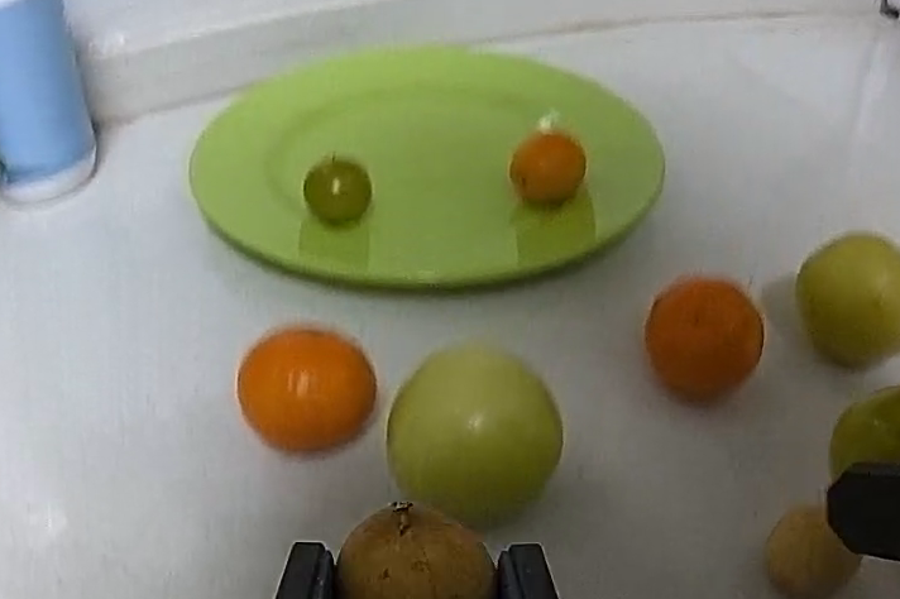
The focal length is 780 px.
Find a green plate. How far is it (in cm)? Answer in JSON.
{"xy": [425, 258], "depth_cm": 29.6}
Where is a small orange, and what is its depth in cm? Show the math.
Location: (547, 169)
Opposite edges: (521, 141), (575, 195)
Size in pixels = sqrt((575 - 521)^2 + (195 - 141)^2) = 76 px
Actual size ≈ 3.3 cm
Distance = focal length * actual size / size in pixels = 780 * 3.3 / 76 = 33.9 cm
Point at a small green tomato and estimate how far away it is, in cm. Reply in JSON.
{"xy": [336, 188], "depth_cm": 31.2}
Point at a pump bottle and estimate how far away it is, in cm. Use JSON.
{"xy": [14, 68], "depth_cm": 30.5}
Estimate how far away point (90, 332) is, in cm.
28.9
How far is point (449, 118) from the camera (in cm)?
39.6
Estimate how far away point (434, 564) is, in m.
0.11
